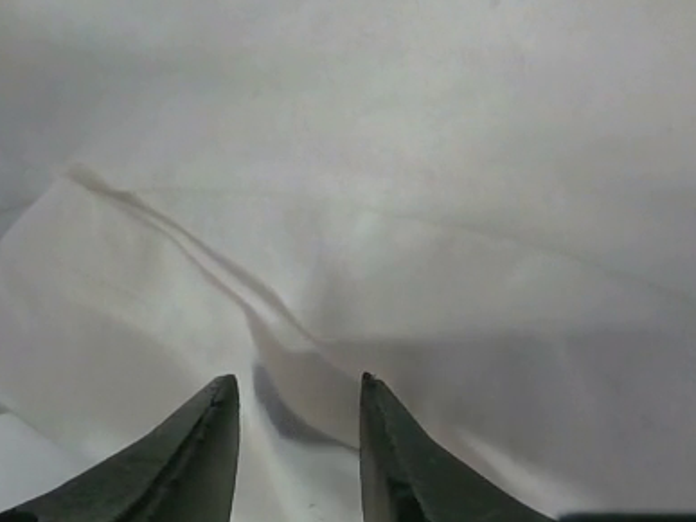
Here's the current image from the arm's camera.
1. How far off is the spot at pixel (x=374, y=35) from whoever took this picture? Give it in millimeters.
140mm
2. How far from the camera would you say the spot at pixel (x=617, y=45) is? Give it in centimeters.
12.0cm
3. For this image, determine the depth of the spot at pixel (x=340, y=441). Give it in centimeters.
17.7cm
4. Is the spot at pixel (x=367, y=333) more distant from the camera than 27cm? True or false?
False
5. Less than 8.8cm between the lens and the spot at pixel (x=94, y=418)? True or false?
False
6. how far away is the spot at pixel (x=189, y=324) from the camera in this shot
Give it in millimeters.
181mm
